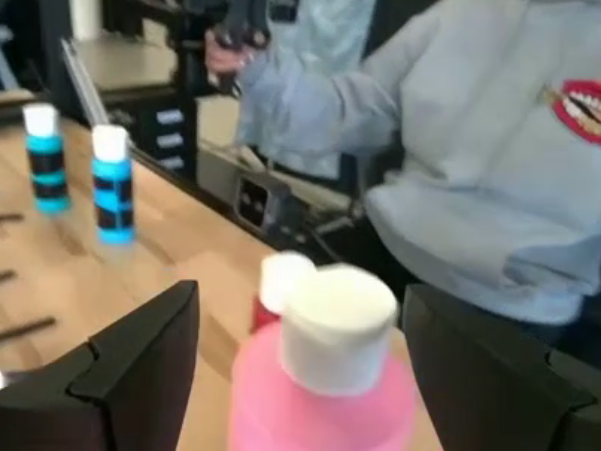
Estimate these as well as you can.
If a radar at the camera scanned the scene, which of the pink bottle at pixel column 315, row 450 or the red-labelled small bottle at pixel column 285, row 268 would give the longer echo delay? the red-labelled small bottle
If the arm drove the camera straight at either of the red-labelled small bottle at pixel column 285, row 268 or the pink bottle at pixel column 315, row 450 at the same speed, which would leave less time to stop before impact? the pink bottle
